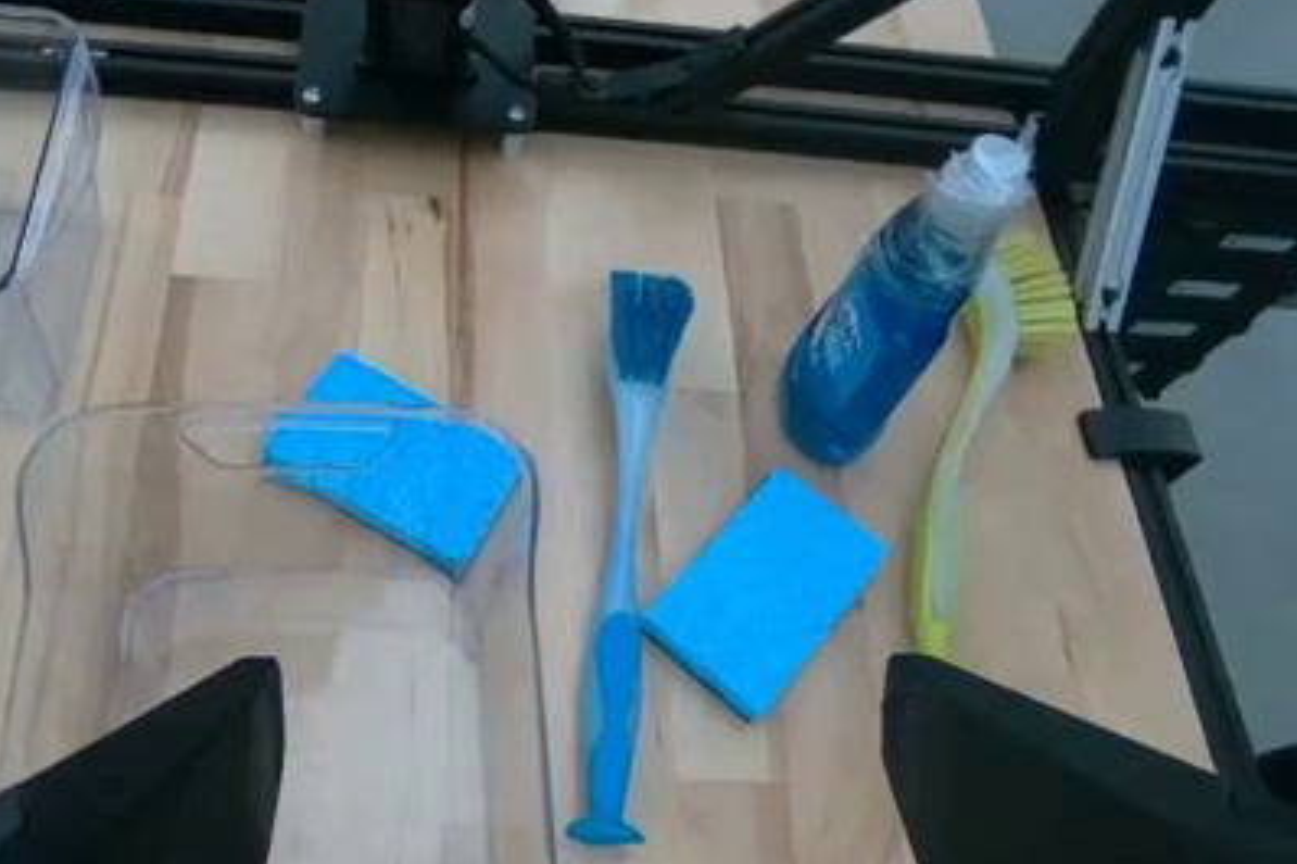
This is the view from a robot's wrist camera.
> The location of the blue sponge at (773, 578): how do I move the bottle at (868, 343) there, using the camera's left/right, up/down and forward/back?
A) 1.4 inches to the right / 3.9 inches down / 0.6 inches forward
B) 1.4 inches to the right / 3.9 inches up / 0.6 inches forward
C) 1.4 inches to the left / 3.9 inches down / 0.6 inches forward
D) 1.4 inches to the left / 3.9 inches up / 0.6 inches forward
C
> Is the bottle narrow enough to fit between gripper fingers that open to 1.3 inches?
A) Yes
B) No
B
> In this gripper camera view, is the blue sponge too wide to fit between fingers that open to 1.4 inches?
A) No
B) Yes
B
